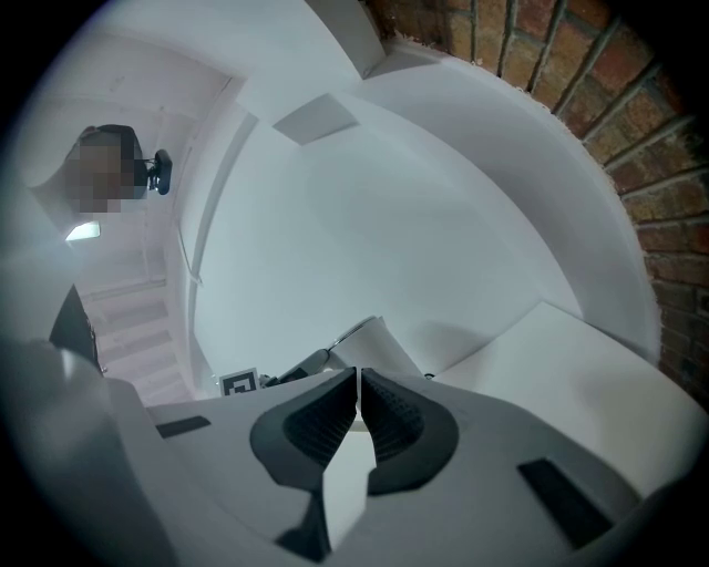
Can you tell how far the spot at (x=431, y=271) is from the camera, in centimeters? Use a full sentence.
The estimated depth of the spot at (x=431, y=271) from the camera is 38.2 cm.
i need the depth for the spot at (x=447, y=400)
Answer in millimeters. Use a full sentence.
The range from the camera to the spot at (x=447, y=400) is 62 mm.
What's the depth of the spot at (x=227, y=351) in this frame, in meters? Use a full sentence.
The spot at (x=227, y=351) is at a depth of 0.972 m.
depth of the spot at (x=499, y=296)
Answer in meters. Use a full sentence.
The spot at (x=499, y=296) lies at roughly 0.322 m from the camera.
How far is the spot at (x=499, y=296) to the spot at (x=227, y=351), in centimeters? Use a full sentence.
The estimated distance from the spot at (x=227, y=351) to the spot at (x=499, y=296) is 148.7 cm.
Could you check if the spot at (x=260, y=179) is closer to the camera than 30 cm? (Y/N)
N.
